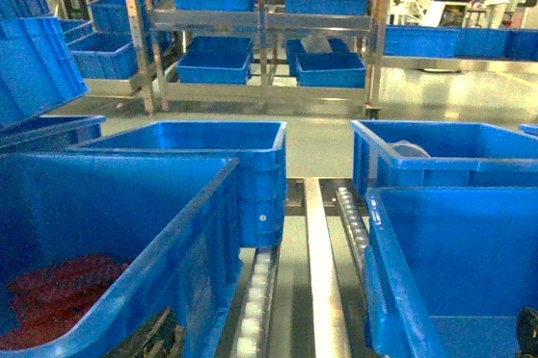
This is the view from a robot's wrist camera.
<question>Operator check: the blue box seen at (459, 257) left or right of TCP?
[1] right [2] left</question>
<answer>[1] right</answer>
<question>Depth reading at the blue box seen at (459, 257)?
[1] 1377 millimetres [2] 434 millimetres [3] 2453 millimetres [4] 773 millimetres</question>
<answer>[2] 434 millimetres</answer>
